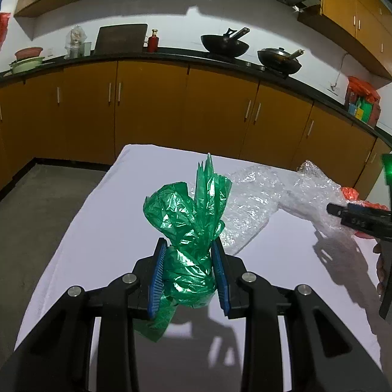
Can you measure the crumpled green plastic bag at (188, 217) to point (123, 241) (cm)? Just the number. 12.6
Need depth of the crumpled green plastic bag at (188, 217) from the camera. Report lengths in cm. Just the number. 10.4
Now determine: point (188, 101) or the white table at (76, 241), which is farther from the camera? point (188, 101)
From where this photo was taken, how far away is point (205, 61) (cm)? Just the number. 73.9
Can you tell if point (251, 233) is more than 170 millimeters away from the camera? Yes.
